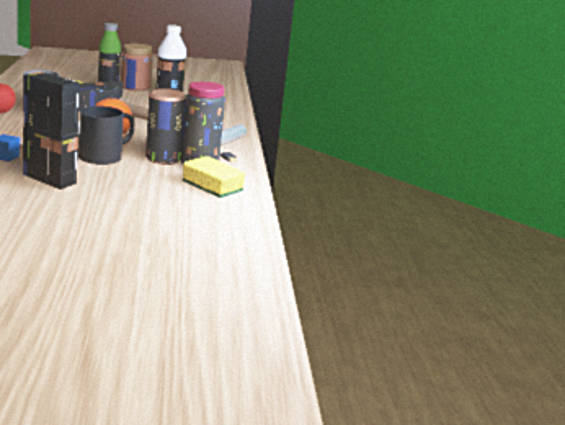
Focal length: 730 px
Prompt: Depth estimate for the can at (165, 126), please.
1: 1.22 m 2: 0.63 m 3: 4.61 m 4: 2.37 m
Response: 1

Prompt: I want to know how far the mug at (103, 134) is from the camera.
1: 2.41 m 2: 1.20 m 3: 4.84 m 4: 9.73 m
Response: 2

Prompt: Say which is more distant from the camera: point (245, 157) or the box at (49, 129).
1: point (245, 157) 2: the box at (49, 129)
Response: 1

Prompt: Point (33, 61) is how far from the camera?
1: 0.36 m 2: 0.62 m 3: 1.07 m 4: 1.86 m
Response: 4

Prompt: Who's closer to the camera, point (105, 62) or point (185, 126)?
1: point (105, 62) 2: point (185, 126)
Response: 2

